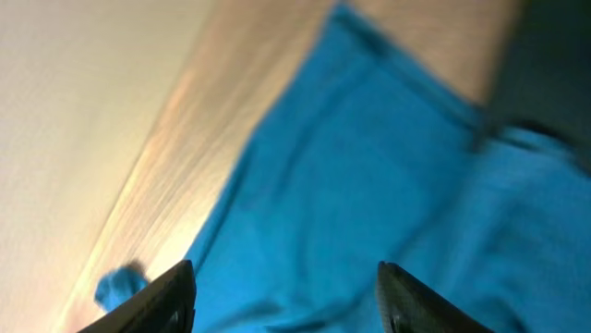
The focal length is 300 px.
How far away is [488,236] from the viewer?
0.224 m

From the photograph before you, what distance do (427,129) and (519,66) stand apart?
0.245 ft

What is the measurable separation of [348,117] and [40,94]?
12.88 inches

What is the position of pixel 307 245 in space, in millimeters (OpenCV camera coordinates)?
(16, 83, 311)

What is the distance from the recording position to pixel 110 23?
31.2 cm

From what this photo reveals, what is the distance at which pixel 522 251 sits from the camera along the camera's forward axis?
8.43 inches

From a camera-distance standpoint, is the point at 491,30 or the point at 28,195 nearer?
the point at 491,30

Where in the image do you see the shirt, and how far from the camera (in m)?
(351, 185), 0.284 m

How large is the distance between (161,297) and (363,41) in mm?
269

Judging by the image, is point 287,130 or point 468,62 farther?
point 287,130

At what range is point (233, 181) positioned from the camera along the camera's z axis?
0.367m

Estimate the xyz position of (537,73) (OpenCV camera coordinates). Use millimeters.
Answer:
(171, -64, 207)

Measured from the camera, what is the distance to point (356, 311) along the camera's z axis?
11.14 inches

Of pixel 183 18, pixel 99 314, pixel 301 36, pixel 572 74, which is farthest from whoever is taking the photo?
pixel 99 314

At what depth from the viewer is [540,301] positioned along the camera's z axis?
0.685 feet

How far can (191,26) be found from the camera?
0.373 m

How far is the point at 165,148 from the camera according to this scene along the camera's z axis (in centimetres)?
43.8

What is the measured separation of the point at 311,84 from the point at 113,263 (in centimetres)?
47.9
